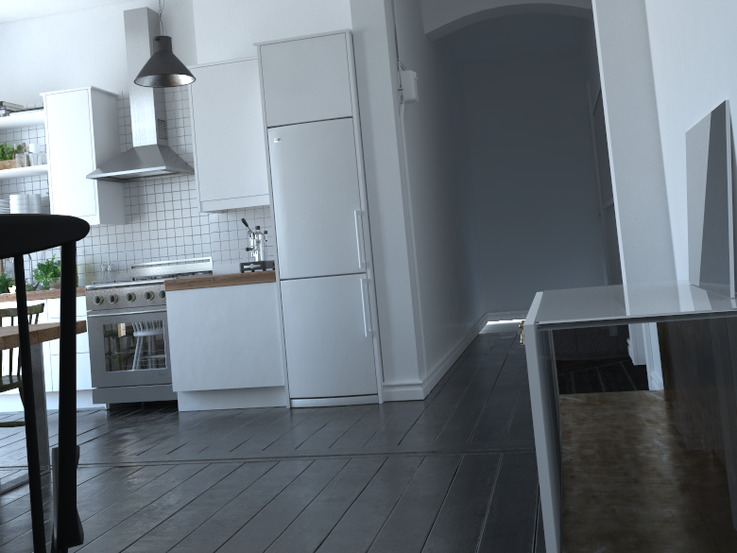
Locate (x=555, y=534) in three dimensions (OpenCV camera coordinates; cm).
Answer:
(43, 60, 200)

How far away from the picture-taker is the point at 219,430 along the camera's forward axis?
4.87 meters

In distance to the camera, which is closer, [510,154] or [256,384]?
[256,384]

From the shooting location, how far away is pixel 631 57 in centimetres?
350

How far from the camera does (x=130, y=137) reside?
21.3 feet

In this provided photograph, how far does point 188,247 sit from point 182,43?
1.59 metres

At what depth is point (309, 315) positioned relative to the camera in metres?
5.33

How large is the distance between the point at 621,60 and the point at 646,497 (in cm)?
515

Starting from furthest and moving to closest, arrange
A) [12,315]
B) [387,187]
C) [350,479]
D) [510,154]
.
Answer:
[510,154] > [387,187] > [12,315] > [350,479]

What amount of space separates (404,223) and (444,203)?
2023mm

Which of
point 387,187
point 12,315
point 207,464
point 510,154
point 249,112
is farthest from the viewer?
point 510,154

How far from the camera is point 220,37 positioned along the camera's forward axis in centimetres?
614

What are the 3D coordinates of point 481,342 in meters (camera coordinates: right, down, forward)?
(1.07, 0.62, 7.97)

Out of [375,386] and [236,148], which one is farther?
[236,148]

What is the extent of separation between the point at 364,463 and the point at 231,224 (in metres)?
2.84

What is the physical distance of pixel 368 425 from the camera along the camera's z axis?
182 inches

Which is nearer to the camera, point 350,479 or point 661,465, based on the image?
point 350,479

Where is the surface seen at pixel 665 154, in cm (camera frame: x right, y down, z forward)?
(122, -50, 338)

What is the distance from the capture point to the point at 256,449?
4307 millimetres

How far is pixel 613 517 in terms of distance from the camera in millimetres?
7634

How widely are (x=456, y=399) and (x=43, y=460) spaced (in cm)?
235

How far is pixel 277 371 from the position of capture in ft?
17.8

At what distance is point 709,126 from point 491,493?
1.60m
